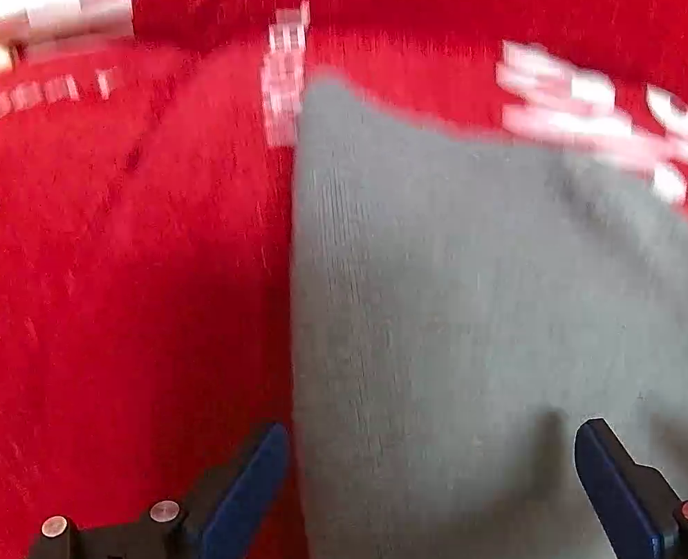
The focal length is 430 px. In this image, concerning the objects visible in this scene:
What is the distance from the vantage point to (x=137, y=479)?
0.16 meters

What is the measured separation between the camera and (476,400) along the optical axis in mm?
131

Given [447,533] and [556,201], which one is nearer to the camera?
[447,533]

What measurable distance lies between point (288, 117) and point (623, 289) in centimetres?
23.0

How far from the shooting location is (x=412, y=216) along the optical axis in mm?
172

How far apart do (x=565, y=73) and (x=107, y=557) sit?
49.4 cm

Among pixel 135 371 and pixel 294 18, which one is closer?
pixel 135 371

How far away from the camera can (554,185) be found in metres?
0.20

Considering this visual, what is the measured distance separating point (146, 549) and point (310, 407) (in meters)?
0.08

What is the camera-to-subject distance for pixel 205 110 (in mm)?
300

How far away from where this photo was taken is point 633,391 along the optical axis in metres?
0.13

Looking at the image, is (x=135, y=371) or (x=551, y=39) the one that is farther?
(x=551, y=39)

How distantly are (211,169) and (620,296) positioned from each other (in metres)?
0.23

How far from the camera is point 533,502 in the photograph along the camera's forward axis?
0.11 metres

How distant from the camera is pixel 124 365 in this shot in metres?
0.19

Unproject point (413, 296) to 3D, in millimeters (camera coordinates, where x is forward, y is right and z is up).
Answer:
(152, 25, -6)

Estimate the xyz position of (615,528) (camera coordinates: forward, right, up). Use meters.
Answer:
(0.071, 0.060, -0.057)

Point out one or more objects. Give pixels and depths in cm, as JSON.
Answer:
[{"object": "red sofa cover", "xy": [81, 320], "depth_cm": 20.5}, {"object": "folded grey garment", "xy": [480, 361], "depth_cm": 13.8}]
